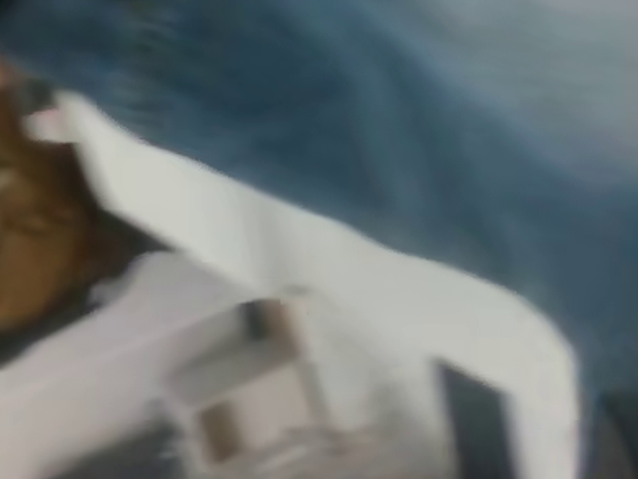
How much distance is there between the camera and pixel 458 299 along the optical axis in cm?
39.6

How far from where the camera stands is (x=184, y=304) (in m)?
2.77

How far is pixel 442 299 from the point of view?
0.41m

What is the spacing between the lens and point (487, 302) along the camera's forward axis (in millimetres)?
376

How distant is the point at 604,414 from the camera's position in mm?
119

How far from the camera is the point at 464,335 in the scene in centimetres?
40.5

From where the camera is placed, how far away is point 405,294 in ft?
1.45

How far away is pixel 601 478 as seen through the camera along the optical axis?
0.12 meters
